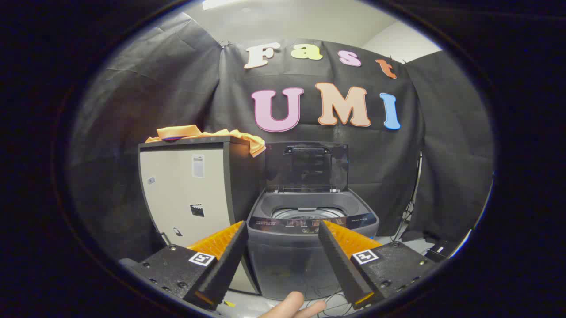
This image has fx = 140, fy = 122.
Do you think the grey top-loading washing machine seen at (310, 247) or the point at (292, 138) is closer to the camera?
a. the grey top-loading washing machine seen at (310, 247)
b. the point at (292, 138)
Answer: a
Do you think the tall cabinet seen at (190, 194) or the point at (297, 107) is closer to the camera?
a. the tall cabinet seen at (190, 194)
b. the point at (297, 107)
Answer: a
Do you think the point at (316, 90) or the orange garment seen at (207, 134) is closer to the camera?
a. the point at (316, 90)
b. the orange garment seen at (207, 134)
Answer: b
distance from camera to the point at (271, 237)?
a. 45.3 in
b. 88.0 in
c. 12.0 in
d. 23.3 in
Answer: c
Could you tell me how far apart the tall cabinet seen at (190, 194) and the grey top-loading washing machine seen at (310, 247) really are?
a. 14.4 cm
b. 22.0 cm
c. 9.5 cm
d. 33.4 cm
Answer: d
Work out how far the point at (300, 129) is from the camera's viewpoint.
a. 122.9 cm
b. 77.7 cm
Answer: b
